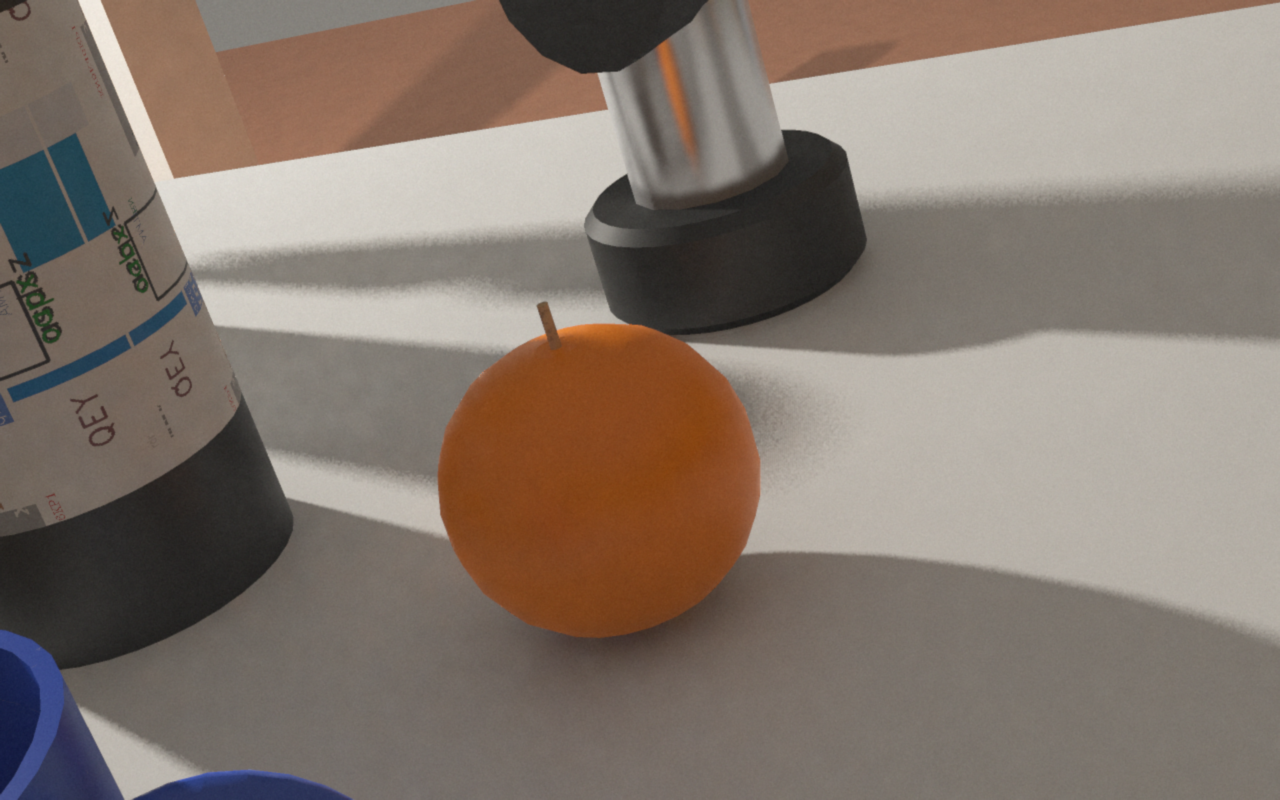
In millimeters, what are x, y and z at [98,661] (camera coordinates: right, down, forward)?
(-136, 66, 436)

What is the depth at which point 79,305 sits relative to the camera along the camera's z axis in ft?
1.335

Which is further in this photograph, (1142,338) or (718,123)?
(718,123)

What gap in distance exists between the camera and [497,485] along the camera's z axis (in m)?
0.348

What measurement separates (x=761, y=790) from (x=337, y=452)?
0.231 meters

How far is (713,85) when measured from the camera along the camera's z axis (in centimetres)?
49.7

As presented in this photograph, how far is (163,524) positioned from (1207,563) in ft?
0.810

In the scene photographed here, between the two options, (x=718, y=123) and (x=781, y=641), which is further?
(x=718, y=123)

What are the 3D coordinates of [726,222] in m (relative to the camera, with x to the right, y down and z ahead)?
(0.025, -0.051, 0.497)

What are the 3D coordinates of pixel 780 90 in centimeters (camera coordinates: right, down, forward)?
(5.9, -12.9, 72.2)

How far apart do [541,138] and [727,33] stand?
10.70 inches

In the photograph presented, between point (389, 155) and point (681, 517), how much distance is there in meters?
0.494

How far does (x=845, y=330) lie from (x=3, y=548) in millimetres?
231

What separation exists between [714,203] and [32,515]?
0.211 metres

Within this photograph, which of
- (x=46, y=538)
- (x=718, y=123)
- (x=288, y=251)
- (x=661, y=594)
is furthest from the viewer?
(x=288, y=251)

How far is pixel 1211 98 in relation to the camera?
1.883 ft

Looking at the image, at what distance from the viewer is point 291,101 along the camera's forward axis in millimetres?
4793

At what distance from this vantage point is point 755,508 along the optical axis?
36.8 cm

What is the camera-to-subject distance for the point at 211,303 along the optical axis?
0.677 meters

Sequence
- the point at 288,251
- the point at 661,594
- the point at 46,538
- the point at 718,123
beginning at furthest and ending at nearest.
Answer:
the point at 288,251 > the point at 718,123 > the point at 46,538 > the point at 661,594

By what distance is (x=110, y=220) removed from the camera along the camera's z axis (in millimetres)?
412

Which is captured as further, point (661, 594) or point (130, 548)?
point (130, 548)

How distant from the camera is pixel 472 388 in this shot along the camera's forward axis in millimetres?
370
